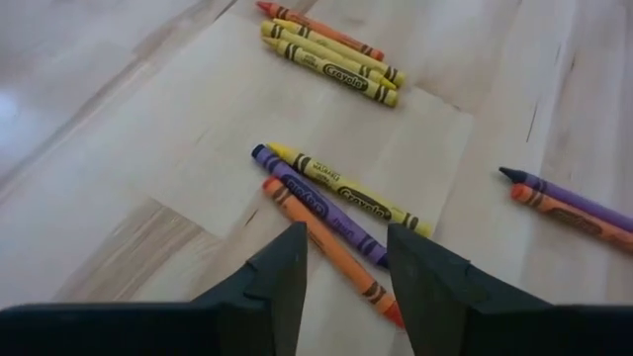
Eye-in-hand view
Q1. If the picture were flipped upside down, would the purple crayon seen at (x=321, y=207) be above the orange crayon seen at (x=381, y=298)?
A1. no

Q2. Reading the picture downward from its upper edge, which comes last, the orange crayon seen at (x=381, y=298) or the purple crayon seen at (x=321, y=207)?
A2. the orange crayon

